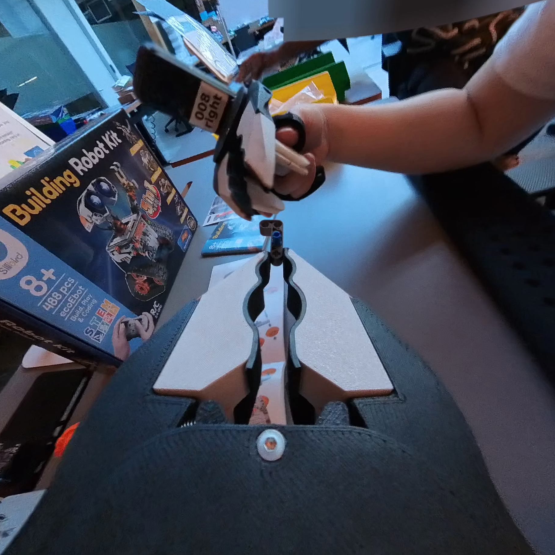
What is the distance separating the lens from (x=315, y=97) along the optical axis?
1.917 ft

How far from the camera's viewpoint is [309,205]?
451 mm

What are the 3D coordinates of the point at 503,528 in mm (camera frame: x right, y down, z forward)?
(39, 44, 43)

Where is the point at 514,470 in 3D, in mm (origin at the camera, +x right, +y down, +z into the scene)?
(165, 134, 170)

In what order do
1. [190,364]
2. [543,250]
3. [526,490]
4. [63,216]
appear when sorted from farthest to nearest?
[63,216], [543,250], [526,490], [190,364]

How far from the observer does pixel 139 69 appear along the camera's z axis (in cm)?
19.9

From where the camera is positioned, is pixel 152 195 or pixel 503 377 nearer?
pixel 503 377

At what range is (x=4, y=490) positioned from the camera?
0.279 metres

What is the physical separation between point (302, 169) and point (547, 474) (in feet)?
0.902

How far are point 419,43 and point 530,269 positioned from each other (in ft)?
3.279

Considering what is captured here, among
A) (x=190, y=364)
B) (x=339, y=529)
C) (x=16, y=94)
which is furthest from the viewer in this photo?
(x=16, y=94)

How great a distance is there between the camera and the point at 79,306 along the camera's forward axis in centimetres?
26.8

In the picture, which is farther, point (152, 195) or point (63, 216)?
point (152, 195)

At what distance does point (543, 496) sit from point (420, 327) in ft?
0.432

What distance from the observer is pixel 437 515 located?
41 mm

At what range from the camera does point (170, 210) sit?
0.441 meters

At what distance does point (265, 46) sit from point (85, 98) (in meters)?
5.302

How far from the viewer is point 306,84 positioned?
0.638m

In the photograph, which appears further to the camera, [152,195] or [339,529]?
[152,195]

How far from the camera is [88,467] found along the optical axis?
2.00 inches

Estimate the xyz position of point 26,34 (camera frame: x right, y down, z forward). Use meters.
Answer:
(-4.008, -3.886, 3.878)

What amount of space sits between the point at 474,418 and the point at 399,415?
20.2cm
